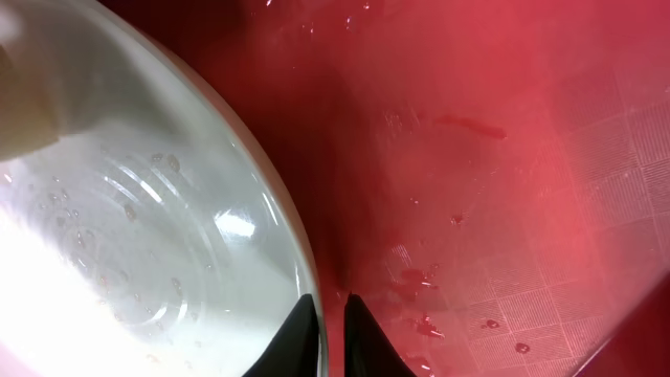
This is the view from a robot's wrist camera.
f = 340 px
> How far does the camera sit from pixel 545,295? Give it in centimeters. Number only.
9.0
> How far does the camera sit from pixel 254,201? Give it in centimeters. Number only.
9.8
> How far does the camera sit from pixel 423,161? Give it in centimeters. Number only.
8.4
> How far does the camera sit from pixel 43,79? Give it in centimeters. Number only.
10.1
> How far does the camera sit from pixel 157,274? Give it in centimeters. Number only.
11.9
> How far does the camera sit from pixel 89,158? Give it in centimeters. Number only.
10.7
